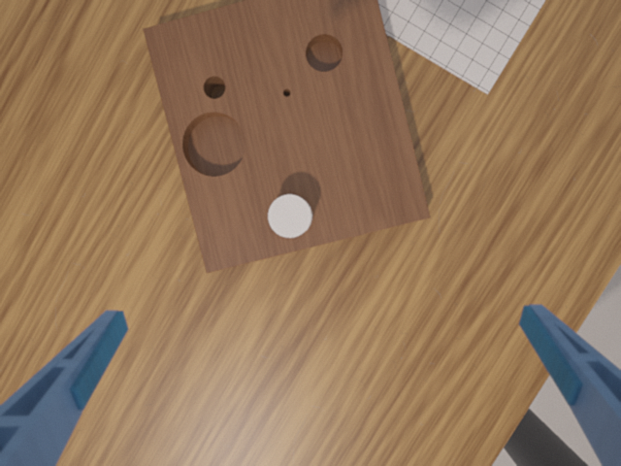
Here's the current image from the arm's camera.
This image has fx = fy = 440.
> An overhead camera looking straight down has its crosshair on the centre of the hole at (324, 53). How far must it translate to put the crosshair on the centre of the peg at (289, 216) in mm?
~120 mm.
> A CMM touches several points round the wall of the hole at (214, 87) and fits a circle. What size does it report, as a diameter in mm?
~17 mm.
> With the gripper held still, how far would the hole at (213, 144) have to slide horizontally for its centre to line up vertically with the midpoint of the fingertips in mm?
~114 mm.
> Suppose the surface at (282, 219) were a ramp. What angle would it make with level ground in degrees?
~0 degrees.
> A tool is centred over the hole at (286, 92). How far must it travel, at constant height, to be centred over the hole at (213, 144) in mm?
~66 mm.
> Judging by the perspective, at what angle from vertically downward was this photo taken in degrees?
~3 degrees.
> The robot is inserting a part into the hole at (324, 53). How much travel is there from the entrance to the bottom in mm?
~14 mm.
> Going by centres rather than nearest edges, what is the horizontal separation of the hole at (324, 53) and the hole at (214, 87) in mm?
~84 mm.
